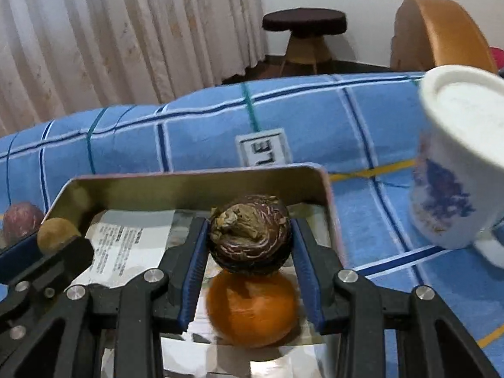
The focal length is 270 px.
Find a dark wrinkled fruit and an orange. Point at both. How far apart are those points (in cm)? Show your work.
Dark wrinkled fruit: at (250, 240), depth: about 10.5 cm
Orange: at (253, 312), depth: about 10.6 cm
Difference in the image plane: about 3.7 cm
Depth difference = 10.6 - 10.5 = 0.1 cm
Straight-line distance = sqrt(difference in the image plane^2 + depth difference^2) = sqrt(3.7^2 + 0.1^2) = 3.7 cm
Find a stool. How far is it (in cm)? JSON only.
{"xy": [308, 25], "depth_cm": 156.1}
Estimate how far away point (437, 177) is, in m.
0.119
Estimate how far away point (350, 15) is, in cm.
188.4
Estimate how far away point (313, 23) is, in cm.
154.8
